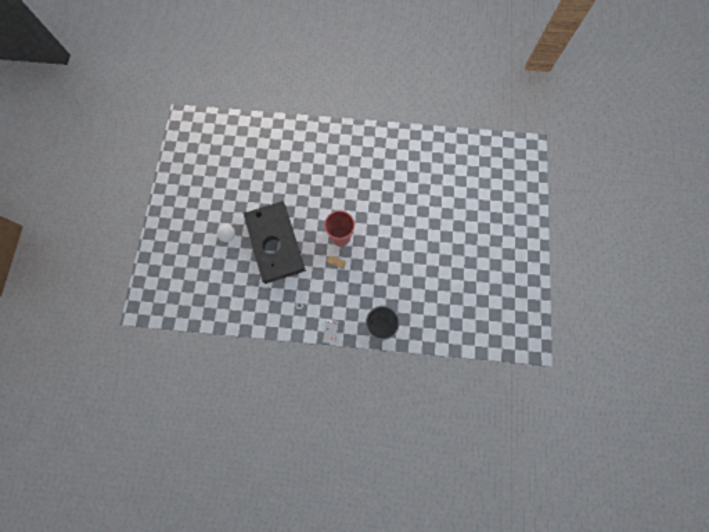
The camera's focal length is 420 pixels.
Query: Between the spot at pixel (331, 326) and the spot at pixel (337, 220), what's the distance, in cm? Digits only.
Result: 24.8
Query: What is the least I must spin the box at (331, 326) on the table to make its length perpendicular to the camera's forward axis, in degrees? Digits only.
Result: 80
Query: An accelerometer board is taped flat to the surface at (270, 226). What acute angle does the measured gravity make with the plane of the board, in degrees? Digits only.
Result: 90
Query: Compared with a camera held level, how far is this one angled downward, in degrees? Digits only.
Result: 76
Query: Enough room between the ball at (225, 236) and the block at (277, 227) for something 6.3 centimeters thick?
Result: Nope.
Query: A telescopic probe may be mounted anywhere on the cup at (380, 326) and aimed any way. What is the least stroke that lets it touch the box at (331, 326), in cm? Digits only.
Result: 7.0
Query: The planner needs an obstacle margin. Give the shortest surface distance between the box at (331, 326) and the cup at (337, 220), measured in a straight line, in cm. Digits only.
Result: 18.0
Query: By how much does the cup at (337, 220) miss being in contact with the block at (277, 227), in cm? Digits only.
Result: 7.8
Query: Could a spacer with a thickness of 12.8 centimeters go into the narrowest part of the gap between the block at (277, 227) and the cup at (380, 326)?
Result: Yep.
